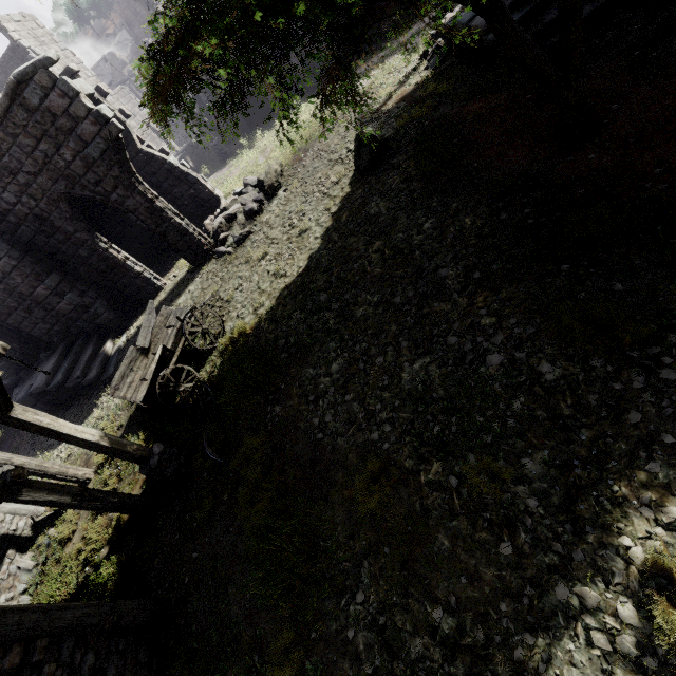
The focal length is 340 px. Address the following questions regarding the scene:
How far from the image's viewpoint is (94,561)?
7953 mm

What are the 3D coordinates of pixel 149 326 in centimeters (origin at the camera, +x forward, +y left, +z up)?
(1026, 572, 34)

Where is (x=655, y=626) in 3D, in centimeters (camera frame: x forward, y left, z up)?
(300, -282, -256)

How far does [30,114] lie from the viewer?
9.66 metres

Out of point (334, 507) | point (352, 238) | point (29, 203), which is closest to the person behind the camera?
point (334, 507)

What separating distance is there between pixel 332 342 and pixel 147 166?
40.0ft

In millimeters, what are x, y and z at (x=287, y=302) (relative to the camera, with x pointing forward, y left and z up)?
(9117, 1353, 954)

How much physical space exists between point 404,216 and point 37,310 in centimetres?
1406

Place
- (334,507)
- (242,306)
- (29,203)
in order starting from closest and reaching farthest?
(334,507), (242,306), (29,203)

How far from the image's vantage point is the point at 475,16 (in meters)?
10.5

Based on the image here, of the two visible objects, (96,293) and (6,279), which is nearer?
(6,279)

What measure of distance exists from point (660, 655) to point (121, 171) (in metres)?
15.1

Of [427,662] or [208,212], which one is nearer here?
[427,662]

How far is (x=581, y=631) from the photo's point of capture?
3.38 m

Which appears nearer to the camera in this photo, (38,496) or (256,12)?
(256,12)

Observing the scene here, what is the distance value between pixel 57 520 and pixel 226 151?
812 inches

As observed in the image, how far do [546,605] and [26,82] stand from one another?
50.9 feet

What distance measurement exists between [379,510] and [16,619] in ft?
18.2

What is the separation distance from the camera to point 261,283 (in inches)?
412

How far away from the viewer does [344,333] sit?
7.47 meters

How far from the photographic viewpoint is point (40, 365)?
1438 centimetres

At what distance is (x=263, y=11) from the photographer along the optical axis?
12.8 ft

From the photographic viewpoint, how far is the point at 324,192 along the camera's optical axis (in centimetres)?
1137
